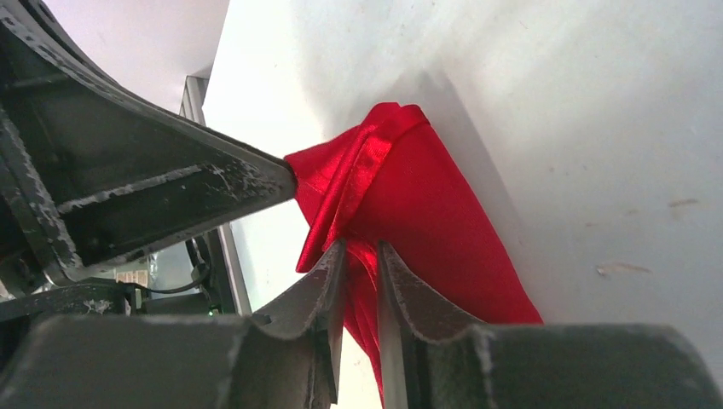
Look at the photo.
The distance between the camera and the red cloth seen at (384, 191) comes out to one hundred thirty-six millimetres.
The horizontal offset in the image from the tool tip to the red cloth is nine millimetres right.
